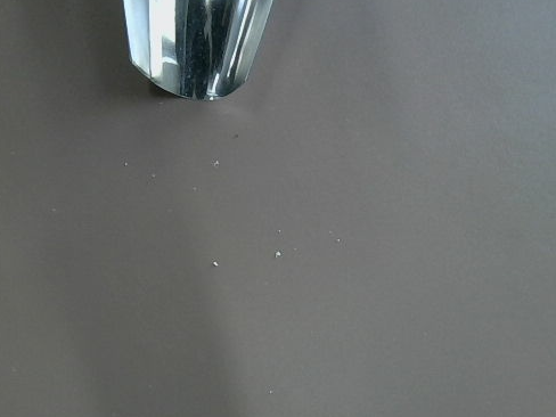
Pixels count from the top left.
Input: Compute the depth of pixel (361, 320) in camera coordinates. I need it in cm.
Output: 32.9 centimetres
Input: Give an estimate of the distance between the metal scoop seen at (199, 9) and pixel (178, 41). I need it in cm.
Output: 2.2 centimetres
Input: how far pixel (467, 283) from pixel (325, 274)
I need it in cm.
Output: 8.7 centimetres
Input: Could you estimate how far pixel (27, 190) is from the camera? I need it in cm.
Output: 32.8 centimetres
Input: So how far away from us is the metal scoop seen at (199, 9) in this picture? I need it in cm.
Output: 29.6 centimetres
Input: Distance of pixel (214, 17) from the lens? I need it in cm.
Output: 29.7 centimetres
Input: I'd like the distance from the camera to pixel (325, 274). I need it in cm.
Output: 32.7 centimetres
